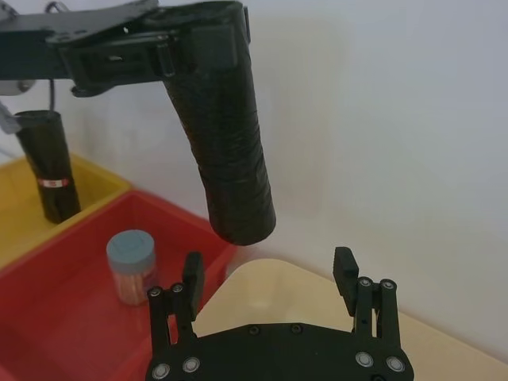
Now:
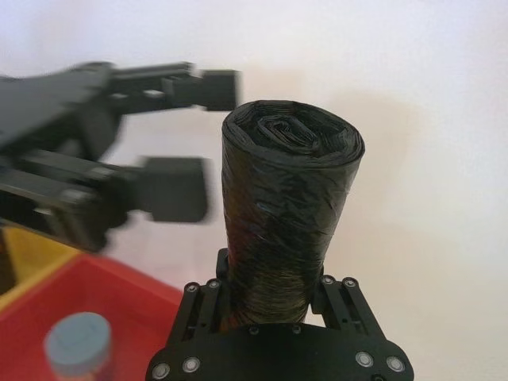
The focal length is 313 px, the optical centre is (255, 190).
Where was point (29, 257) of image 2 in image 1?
[89, 195]
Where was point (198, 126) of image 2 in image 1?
hidden
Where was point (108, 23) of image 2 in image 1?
out of view
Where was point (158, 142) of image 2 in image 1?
hidden
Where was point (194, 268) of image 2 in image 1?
hidden
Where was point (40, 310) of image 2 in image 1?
[100, 232]
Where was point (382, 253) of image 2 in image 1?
[386, 177]
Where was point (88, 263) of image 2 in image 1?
[136, 198]
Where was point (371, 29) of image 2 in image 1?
out of view
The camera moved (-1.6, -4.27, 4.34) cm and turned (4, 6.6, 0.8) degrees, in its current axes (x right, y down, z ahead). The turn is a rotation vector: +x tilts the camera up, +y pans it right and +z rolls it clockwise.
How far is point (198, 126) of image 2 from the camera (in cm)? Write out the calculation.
In image 1: hidden, so can't triangulate
Depth ≈ 26.0 cm
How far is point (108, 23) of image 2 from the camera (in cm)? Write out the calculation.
In image 1: out of view, so can't triangulate
Depth ≈ 24.9 cm
